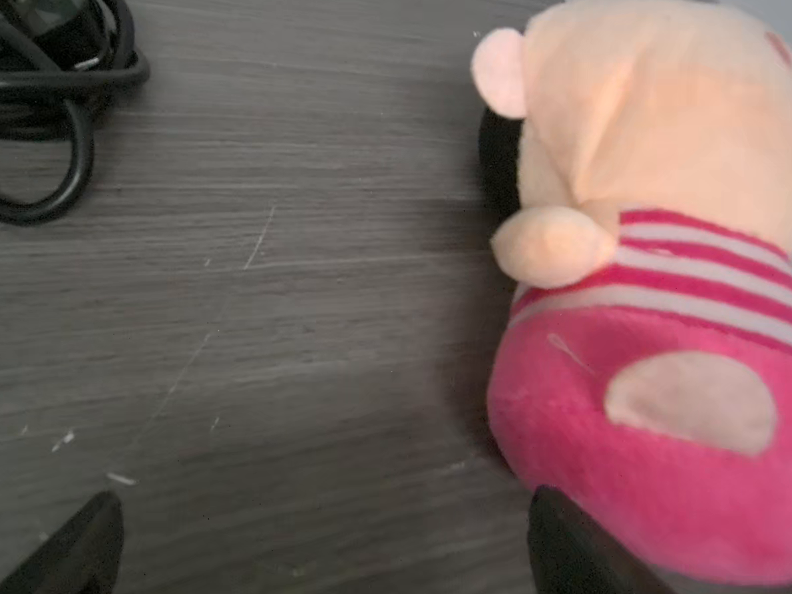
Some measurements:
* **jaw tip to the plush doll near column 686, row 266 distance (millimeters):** 103
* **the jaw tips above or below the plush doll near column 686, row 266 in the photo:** below
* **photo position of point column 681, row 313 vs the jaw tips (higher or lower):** higher
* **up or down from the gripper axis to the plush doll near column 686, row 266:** up
